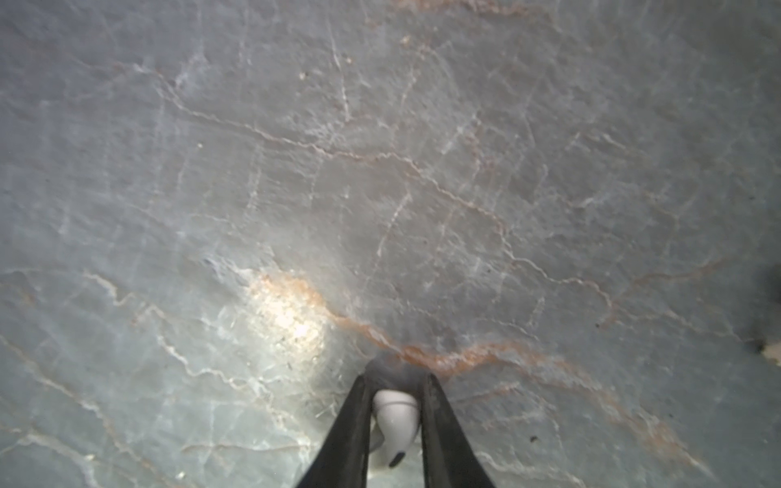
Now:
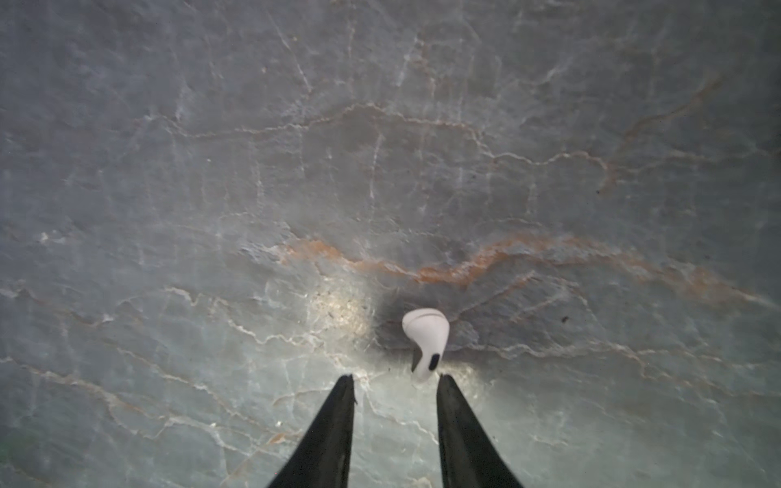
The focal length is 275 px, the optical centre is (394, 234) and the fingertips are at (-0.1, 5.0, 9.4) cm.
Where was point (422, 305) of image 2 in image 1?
[396, 386]
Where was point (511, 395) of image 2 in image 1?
out of view
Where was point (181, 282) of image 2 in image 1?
[110, 271]
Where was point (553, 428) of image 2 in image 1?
out of view
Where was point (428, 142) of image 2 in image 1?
[455, 221]
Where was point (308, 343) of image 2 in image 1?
[251, 390]
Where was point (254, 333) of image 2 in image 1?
[186, 360]
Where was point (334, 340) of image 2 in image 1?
[283, 395]
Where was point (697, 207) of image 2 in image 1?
[674, 368]
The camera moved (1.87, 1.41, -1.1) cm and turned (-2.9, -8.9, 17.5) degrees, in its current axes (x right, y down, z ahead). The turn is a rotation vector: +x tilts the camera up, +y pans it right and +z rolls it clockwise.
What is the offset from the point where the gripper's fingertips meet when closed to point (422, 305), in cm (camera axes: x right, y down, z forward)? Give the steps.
Same point in image 1: (396, 386)
Lens distortion: small
With the camera's turn undone = (396, 386) rotated by (2.9, 8.9, -17.5) degrees = (482, 358)
Parallax in x = 482 − 422 = 60 px
Pixels from centre = 482 − 394 = 88 px
Depth = (focal length × move right − pixels from centre × move ahead) ÷ parallax = (275 × 1.87 − 88 × (-1.1)) ÷ 60 = (514.25 − (-96.8)) ÷ 60 = 611.05 ÷ 60 = 10.2 cm
Right of the camera = (x − centre x) × depth ÷ focal length = (422 − 394) × 10.2 ÷ 275 = 1.0 cm
Down from the camera = (y − centre y) × depth ÷ focal length = (305 − 234) × 10.2 ÷ 275 = 2.6 cm
From the fingertips = (right, down, depth) − fingertips = (1.0, 2.6, 10.2) − (-0.1, 5.0, 9.4) = (1.1, -2.4, 0.8) cm
Between the fingers? no
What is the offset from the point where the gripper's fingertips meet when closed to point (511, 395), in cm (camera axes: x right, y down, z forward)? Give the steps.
Same point in image 1: out of view, so can't triangulate
Depth ≈ 11.0 cm
Right of the camera ≈ 4.7 cm
Down from the camera ≈ 6.0 cm
From the fingertips = (right, down, depth) − fingertips = (4.7, 6.0, 11.0) − (-0.1, 5.0, 9.4) = (4.8, 1.0, 1.6) cm
Between the fingers? maybe
